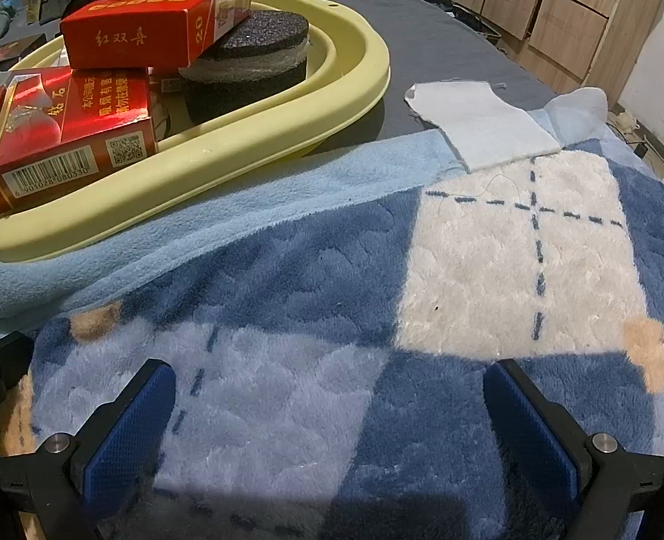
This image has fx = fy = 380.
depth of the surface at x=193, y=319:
123 mm.
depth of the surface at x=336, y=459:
99 mm.
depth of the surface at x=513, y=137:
186 mm.
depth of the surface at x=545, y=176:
170 mm.
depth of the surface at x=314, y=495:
92 mm.
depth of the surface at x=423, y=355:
118 mm.
